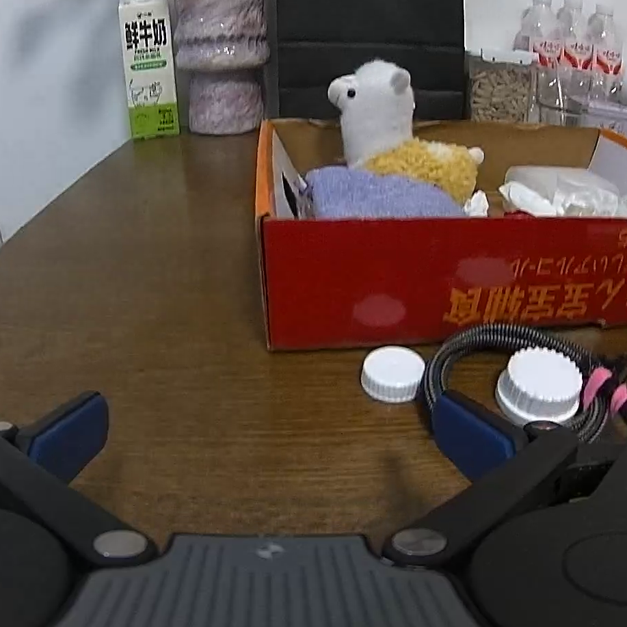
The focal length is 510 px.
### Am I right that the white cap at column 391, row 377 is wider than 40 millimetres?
No.

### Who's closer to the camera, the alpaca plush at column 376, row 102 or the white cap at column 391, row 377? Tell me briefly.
The white cap, it seems.

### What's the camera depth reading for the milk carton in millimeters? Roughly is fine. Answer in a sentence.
The milk carton sits about 639 millimetres away.

